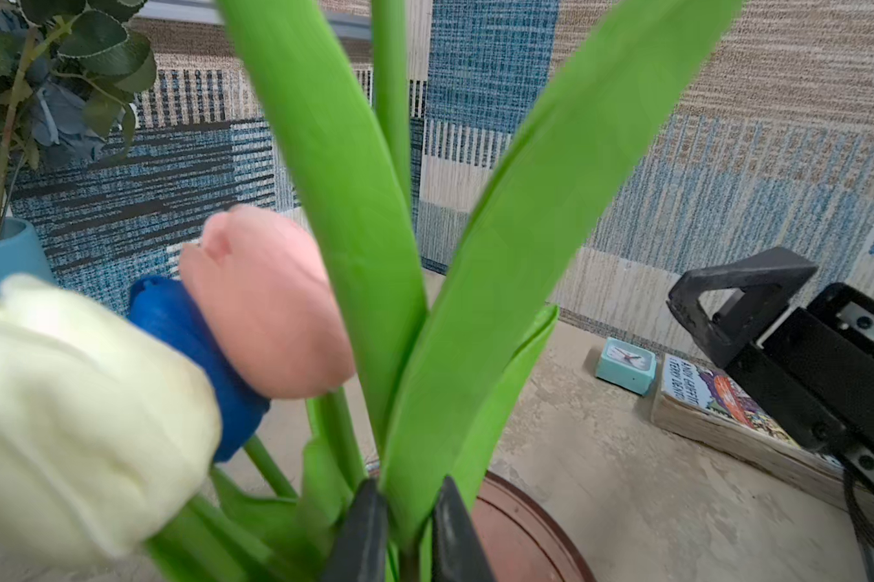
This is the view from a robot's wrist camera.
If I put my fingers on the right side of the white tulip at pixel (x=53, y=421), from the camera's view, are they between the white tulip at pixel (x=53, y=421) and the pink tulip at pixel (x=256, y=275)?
Yes.

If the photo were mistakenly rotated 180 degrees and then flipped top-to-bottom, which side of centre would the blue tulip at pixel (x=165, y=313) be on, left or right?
Right.

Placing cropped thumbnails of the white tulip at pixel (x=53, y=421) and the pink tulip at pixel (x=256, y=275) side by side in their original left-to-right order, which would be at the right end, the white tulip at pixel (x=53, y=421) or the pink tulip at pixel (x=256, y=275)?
The pink tulip.

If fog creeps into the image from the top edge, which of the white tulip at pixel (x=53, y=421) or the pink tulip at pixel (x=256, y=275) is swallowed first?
The pink tulip.

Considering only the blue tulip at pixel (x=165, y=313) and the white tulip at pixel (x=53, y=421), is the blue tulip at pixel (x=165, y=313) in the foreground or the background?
The background.

